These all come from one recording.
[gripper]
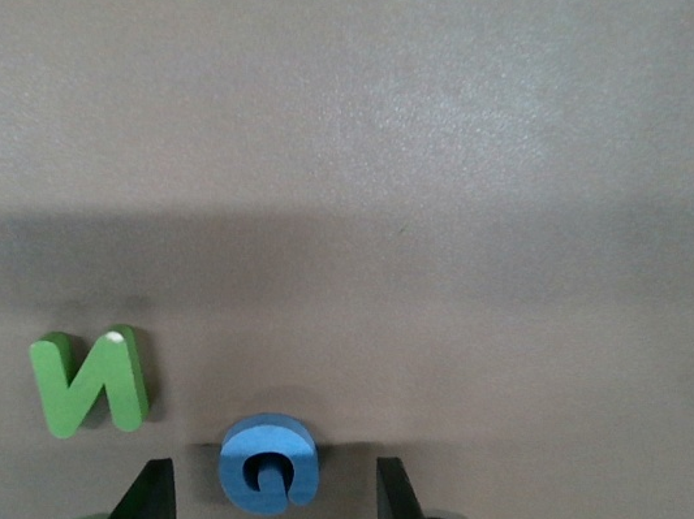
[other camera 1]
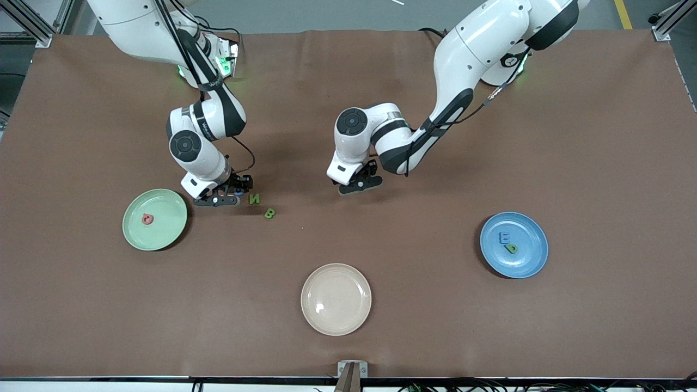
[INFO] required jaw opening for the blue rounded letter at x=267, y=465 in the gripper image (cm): 3.1
